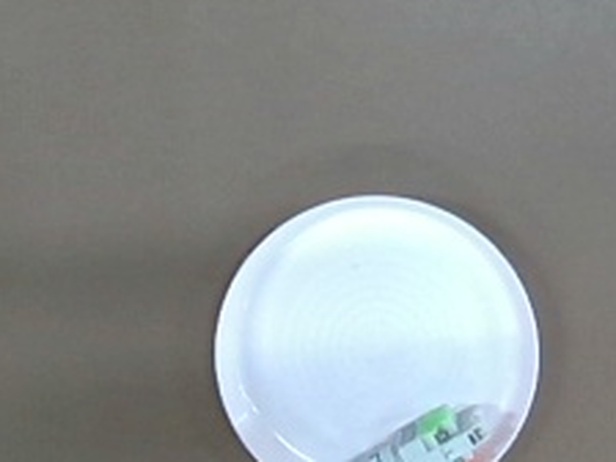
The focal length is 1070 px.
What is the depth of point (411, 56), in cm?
60.4
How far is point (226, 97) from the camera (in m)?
0.607
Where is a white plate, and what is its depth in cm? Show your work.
Location: (378, 314)
Endpoints: (215, 354), (537, 354)
Apparent size = 537 − 215 = 322 px
Physical size ≈ 18.4 cm
Distance from the camera = focal length × physical size ÷ apparent size = 1070 × 18.4 ÷ 322 = 61.1 cm
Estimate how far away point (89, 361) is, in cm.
62.2
